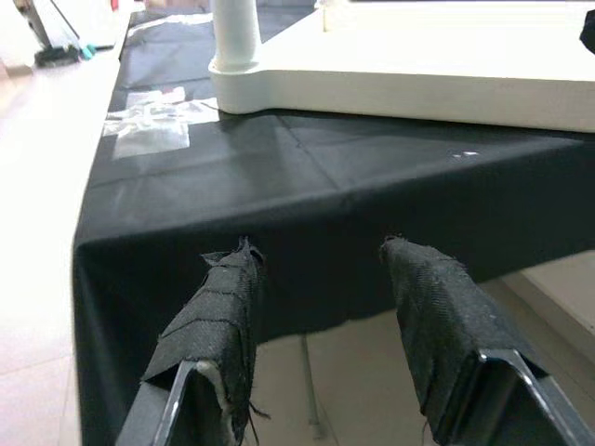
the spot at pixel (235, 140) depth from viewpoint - 290 millimetres
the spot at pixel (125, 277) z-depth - 204 millimetres
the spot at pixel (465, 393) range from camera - 63 millimetres
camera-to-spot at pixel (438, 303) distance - 72 millimetres
